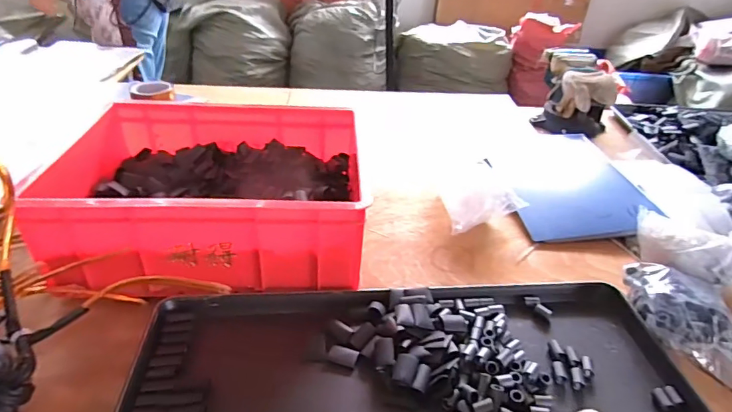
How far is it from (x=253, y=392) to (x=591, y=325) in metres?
0.421

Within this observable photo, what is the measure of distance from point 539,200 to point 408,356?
0.453 meters

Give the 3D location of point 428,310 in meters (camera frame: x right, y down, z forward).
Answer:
(0.076, 0.128, 0.568)

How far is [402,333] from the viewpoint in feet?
1.740

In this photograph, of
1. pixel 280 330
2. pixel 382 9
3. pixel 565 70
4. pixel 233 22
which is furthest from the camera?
pixel 233 22

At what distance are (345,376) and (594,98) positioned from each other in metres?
0.881

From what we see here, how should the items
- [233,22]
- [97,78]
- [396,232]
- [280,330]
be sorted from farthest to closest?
[233,22] > [97,78] > [396,232] > [280,330]

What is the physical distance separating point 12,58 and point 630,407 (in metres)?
1.738

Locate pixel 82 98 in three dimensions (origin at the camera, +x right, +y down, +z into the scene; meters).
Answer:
(-0.770, -0.293, 1.270)

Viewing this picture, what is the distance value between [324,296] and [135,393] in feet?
0.754

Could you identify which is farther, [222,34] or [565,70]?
[222,34]

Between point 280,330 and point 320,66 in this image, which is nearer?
point 280,330

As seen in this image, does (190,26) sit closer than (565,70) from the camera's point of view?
No

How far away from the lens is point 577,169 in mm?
911

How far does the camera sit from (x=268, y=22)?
7.615 ft

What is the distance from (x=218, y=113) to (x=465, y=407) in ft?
1.812

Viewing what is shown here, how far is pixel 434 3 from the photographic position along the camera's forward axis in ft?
8.719

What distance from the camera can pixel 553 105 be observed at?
3.711 ft

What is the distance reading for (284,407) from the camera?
474 millimetres

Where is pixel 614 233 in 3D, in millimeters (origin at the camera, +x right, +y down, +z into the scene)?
(398, 44, 744)

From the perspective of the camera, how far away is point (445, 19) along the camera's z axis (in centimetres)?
268.0

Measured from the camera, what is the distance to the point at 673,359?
53.2 centimetres

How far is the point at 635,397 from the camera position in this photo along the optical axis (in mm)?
513
